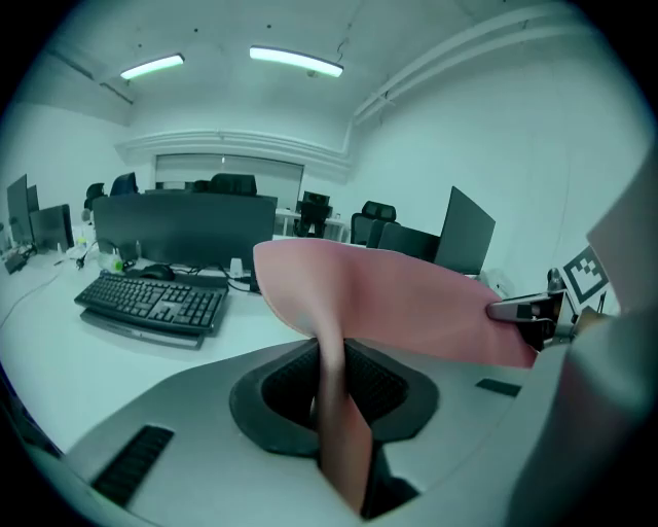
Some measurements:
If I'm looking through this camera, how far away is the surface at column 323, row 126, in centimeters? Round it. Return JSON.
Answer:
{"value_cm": 256}
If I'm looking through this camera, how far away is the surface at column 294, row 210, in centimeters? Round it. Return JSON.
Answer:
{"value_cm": 334}
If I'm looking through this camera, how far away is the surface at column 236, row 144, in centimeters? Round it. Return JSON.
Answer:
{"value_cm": 232}
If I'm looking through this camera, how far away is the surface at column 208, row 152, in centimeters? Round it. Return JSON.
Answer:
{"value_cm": 228}
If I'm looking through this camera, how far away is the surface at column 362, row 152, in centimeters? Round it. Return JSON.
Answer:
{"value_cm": 269}
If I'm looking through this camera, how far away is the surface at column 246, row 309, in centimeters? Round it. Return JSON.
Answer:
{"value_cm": 35}
